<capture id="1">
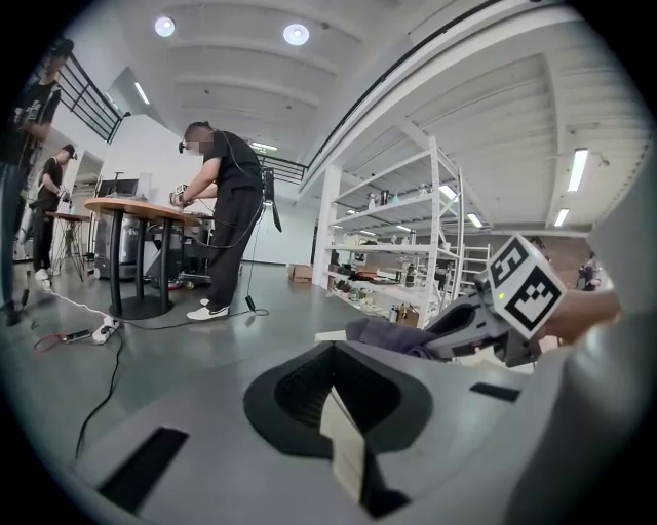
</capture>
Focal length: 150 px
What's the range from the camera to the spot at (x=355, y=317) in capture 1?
4.8 feet
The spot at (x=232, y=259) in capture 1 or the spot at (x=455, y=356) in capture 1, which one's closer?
the spot at (x=455, y=356) in capture 1
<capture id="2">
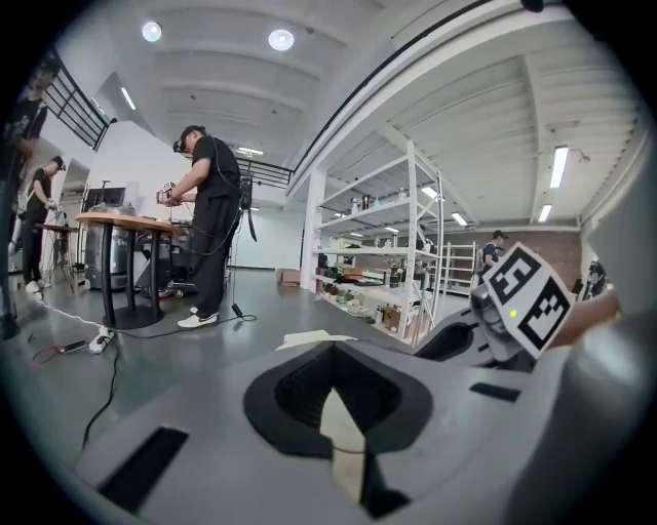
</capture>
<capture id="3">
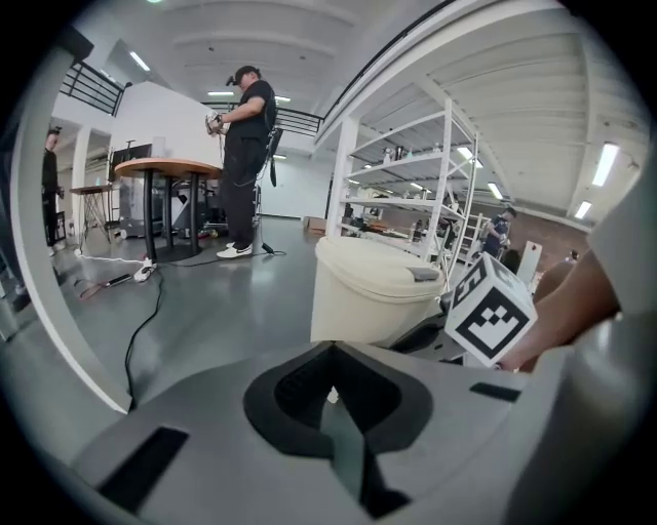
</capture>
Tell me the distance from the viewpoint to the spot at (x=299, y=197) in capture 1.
15.8 feet
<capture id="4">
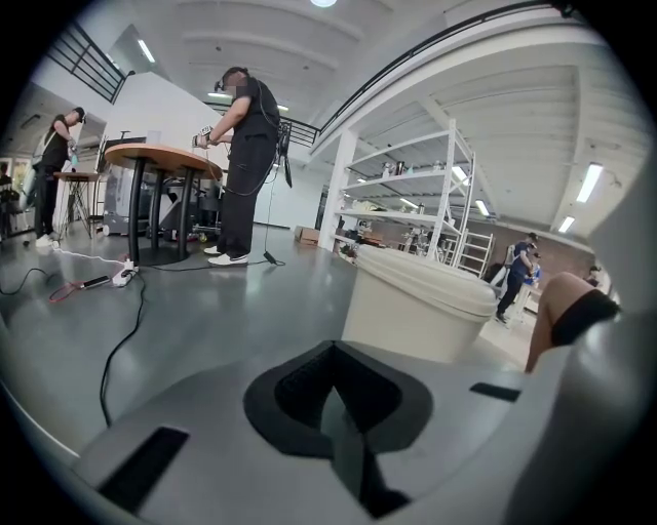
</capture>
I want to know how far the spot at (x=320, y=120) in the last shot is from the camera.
15.8 feet
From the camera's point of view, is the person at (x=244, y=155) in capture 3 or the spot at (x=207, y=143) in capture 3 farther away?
the spot at (x=207, y=143) in capture 3
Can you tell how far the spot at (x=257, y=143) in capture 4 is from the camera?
2.7 feet
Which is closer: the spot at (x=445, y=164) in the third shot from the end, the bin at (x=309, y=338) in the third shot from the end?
the bin at (x=309, y=338) in the third shot from the end
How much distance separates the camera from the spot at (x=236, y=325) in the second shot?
3.6 feet
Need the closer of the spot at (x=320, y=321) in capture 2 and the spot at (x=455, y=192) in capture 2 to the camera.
the spot at (x=320, y=321) in capture 2
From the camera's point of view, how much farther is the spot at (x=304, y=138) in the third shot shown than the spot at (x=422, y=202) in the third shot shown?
9.5 feet
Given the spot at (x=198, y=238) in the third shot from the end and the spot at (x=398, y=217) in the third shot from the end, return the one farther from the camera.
the spot at (x=398, y=217) in the third shot from the end
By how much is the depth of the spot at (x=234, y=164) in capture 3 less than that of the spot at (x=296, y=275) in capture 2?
6.8 feet
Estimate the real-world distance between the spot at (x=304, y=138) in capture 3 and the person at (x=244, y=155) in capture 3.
14.8 feet
